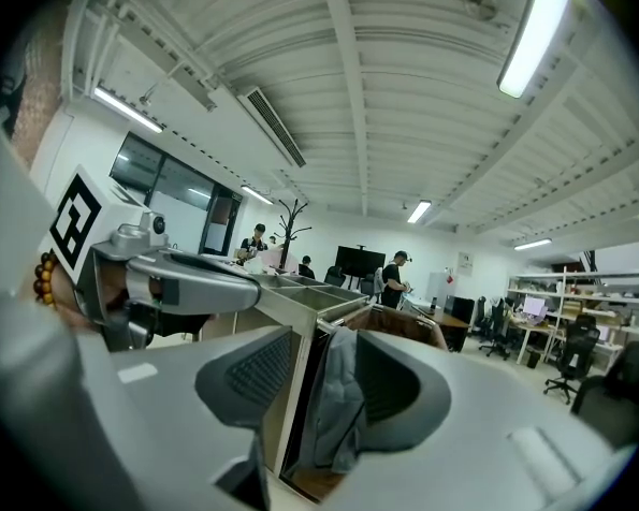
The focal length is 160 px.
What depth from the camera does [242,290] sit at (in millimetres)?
132

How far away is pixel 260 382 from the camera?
7.2cm

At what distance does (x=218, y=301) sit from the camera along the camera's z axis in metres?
0.114

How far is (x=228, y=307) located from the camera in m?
0.121
